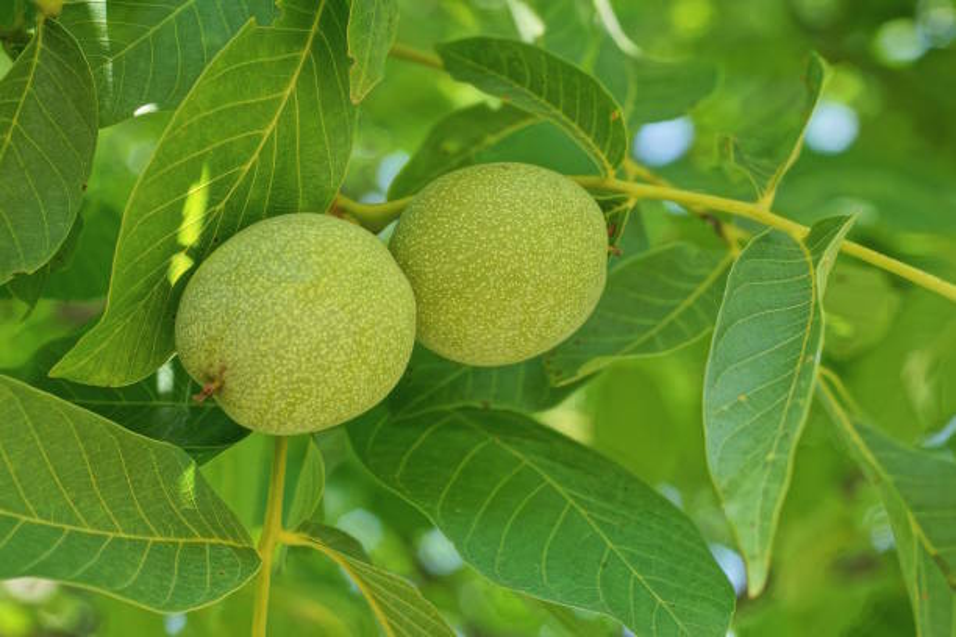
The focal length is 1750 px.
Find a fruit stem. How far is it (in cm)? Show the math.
Position in the image: (372, 211)
Opposite edges: (333, 209), (400, 213)
Size in the image = √((400 - 333)² + (213 - 209)²) = 67 px
True size ≈ 1.5 cm
Depth = focal length × true size / size in the image = 1750 × 1.5 / 67 = 39.2 cm
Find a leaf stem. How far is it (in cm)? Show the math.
Position in the image: (769, 222)
Opposite edges: (575, 178), (953, 284)
Size in the image = √((953 - 575)² + (284 - 178)²) = 393 px
True size ≈ 8.5 cm
Depth = focal length × true size / size in the image = 1750 × 8.5 / 393 = 37.8 cm
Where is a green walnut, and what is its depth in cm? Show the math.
Position in the image: (297, 323)
Opposite edges: (178, 352), (413, 295)
Size in the image = √((413 - 178)² + (352 - 295)²) = 242 px
True size ≈ 4.6 cm
Depth = focal length × true size / size in the image = 1750 × 4.6 / 242 = 33.3 cm
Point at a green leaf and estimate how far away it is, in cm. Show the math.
Position in the image: (766, 380)
Opposite edges: (750, 592), (788, 236)
Size in the image = √((788 - 750)² + (592 - 236)²) = 358 px
True size ≈ 6.8 cm
Depth = focal length × true size / size in the image = 1750 × 6.8 / 358 = 33.2 cm
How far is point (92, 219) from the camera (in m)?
0.472
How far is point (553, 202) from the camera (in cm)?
36.4
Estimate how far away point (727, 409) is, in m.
0.325
